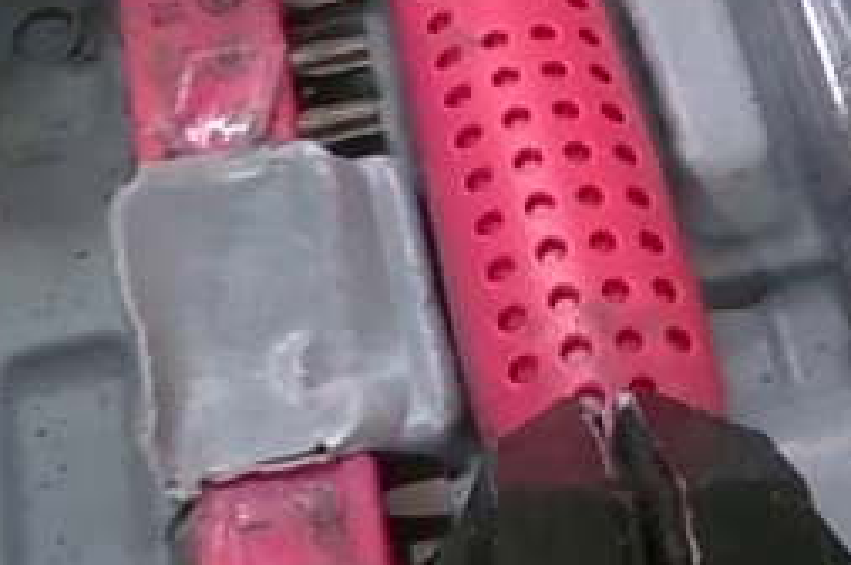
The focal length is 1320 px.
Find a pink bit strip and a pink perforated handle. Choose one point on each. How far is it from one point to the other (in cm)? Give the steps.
Pink bit strip: at (213, 28), depth ≈ 13.0 cm
Pink perforated handle: at (506, 92), depth ≈ 12.4 cm
Offset in the image plane ≈ 3.0 cm
Depth offset = 13.0 - 12.4 = 0.6 cm
Straight-line distance = sqrt(offset in the image plane^2 + depth offset^2) = sqrt(3.0^2 + 0.6^2) = 3.1 cm
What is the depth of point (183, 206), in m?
0.121
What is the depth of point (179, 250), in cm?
11.9
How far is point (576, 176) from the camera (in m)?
0.120
